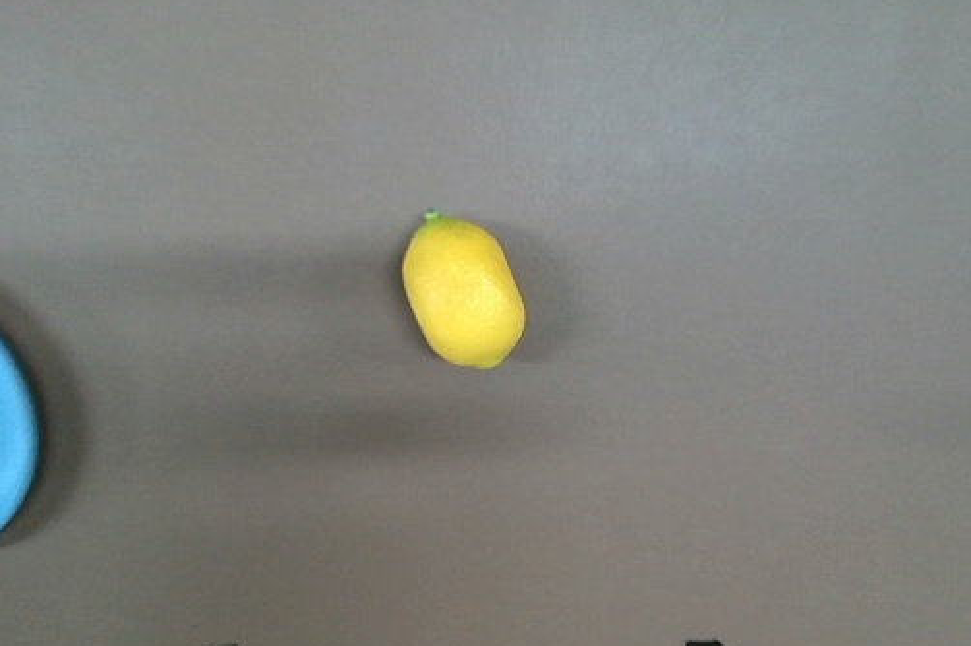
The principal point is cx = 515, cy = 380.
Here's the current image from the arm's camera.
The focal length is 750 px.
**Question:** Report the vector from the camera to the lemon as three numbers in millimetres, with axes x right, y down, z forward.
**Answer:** [-29, -49, 406]

